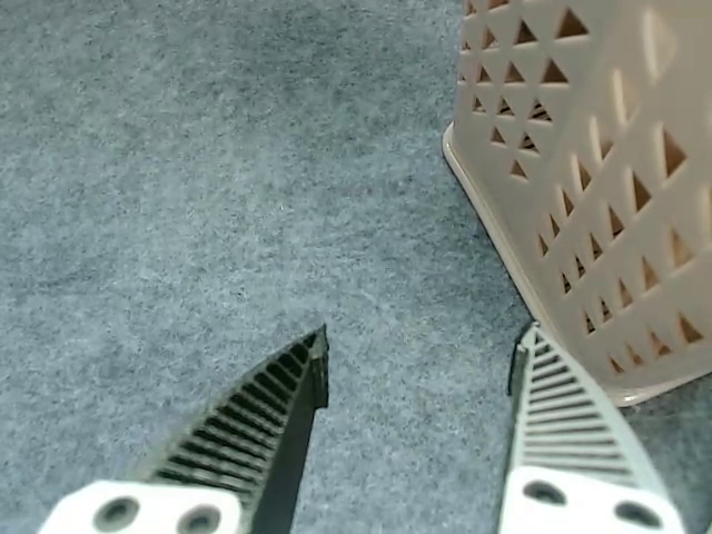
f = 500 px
Is pixel column 199, row 164 nearer the camera than pixel column 474, row 172 is? (Y/N)
N.
Work out how far pixel column 600, row 492 is from pixel column 498, row 295. [cm] Round it.
Around 14 cm.
What depth does the camera see pixel column 600, row 492 at? [cm] Round it.
Around 7 cm.
Give me the depth of pixel column 111, row 195. [cm] Round it.
Around 25 cm.
So how far away from us is pixel column 435, row 470 in this picture? [cm] Round it.
Around 19 cm.
Pixel column 498, row 295 is how far from the camera? [cm] Round it.
Around 21 cm.
